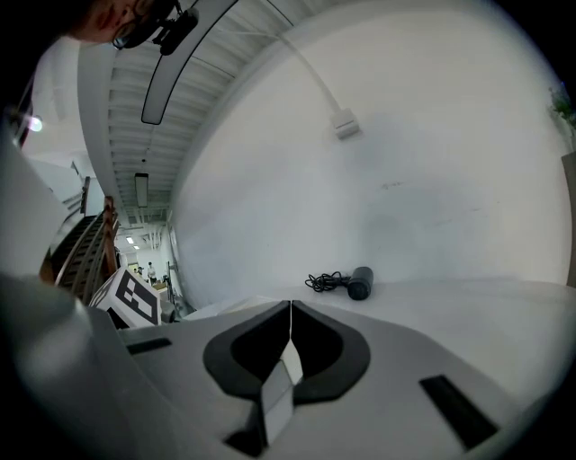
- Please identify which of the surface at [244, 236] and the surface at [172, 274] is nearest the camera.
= surface at [244, 236]
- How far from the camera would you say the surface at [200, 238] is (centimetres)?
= 131.3
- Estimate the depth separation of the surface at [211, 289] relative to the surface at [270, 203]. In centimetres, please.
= 63.4
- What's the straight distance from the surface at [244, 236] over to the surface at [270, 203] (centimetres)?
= 29.4
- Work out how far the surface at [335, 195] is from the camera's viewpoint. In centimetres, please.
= 47.4
